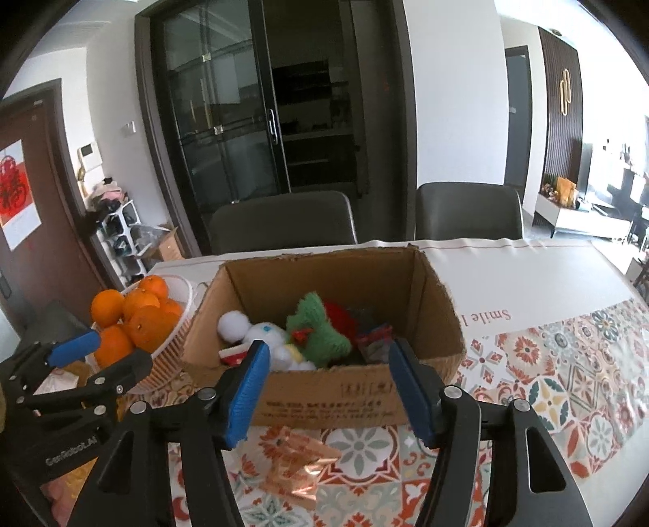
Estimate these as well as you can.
Distance of pixel (215,85) from the lens in cm? 99.5
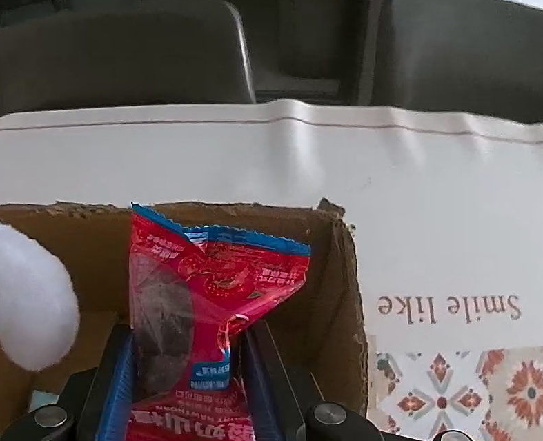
Distance of pixel (506,314) from the lens in cm? 33.7
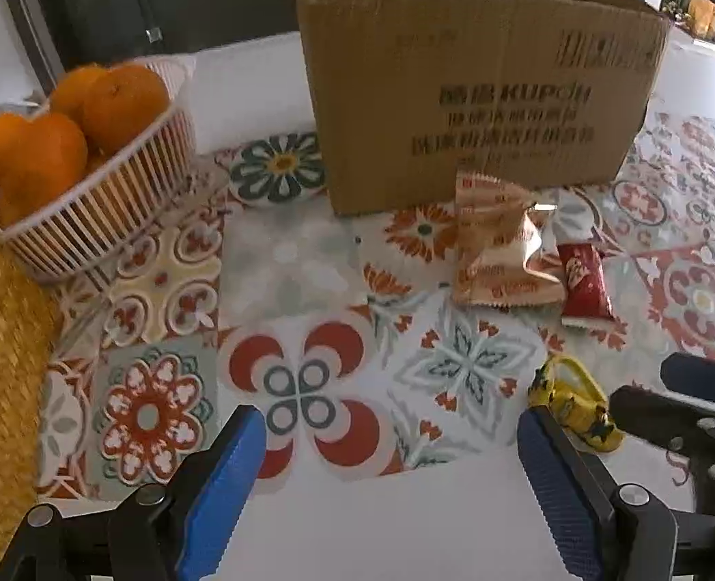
Distance of pixel (701,523) from the lens in cm? 5.5
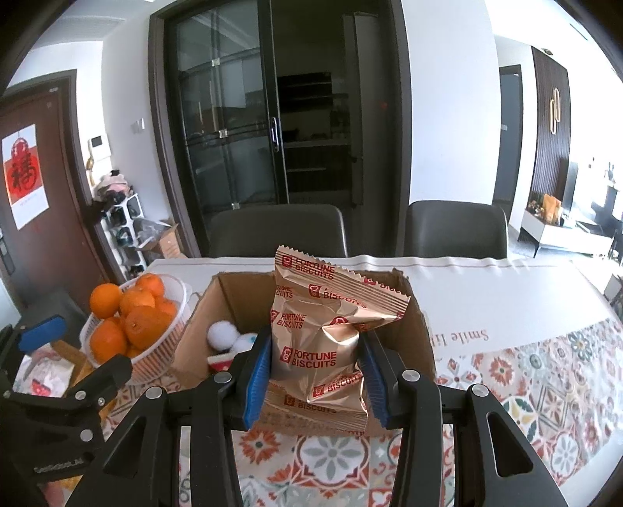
Distance of pixel (502,307) from the lens in cm? 38.5
